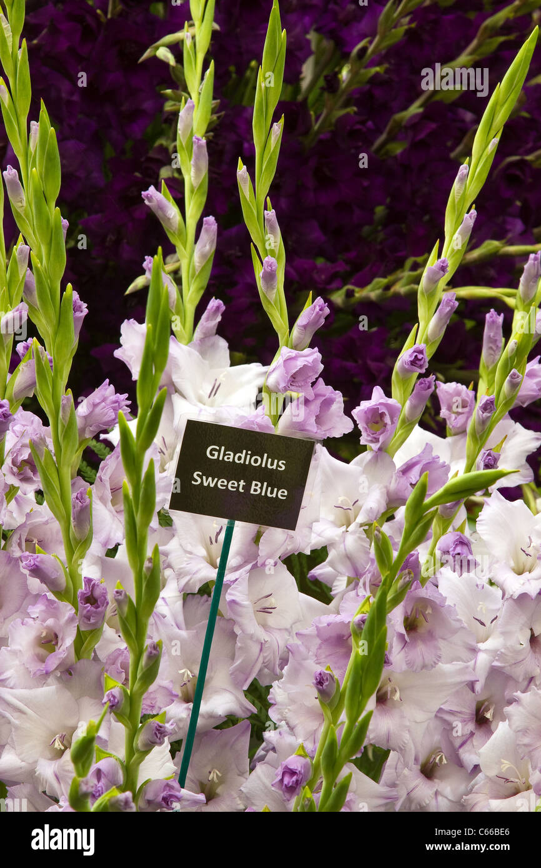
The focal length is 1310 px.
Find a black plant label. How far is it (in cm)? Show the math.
Location: (240, 475)
Edges: (178, 466), (305, 483)
Span in pixels = sqrt((305 - 178)^2 + (483 - 466)^2) = 128 px
Actual span ≈ 10.1 cm
Distance = focal length * actual span / span in pixels = 1310 * 10.1 / 128 = 103.4 cm
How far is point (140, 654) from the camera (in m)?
0.91
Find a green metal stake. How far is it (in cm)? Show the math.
Location: (205, 654)
Edges: (182, 784), (231, 518)
Span in pixels = sqrt((231 - 182)^2 + (784 - 518)^2) = 270 px
Actual span ≈ 21.8 cm
Distance = focal length * actual span / span in pixels = 1310 * 21.8 / 270 = 105.8 cm
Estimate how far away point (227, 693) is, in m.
1.07
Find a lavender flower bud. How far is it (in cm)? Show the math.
Location: (492, 338)
Edges: (489, 369), (495, 311)
Span in pixels = sqrt((495 - 489)^2 + (369 - 311)^2) = 58 px
Actual span ≈ 5.2 cm
Distance = focal length * actual span / span in pixels = 1310 * 5.2 / 58 = 117.4 cm
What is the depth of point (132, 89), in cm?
169.4
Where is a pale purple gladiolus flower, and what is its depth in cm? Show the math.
Location: (316, 415)
Edges: (278, 424), (343, 408)
Span in pixels = sqrt((343 - 278)^2 + (424 - 408)^2) = 67 px
Actual span ≈ 5.5 cm
Distance = focal length * actual span / span in pixels = 1310 * 5.5 / 67 = 107.5 cm
